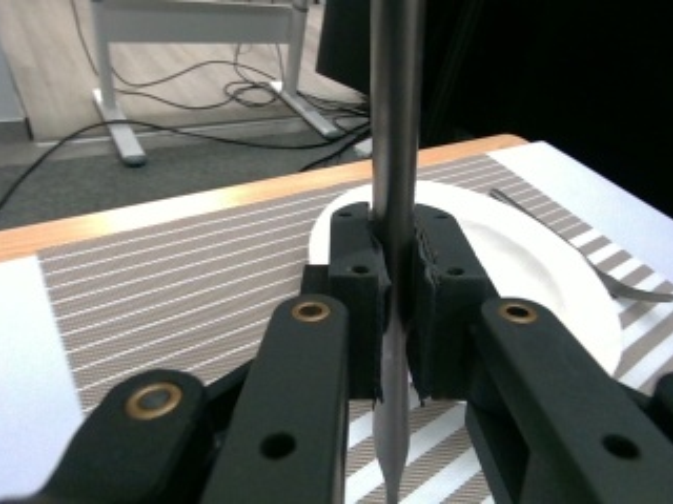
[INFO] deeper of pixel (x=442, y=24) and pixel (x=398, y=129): Pixel (x=442, y=24)
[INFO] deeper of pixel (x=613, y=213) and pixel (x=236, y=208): Pixel (x=613, y=213)
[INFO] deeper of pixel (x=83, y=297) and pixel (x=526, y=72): Pixel (x=526, y=72)
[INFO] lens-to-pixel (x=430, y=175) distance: 0.467 m
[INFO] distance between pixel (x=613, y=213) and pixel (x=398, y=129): 0.486 m
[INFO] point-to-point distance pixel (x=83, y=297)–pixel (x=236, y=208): 0.130 m
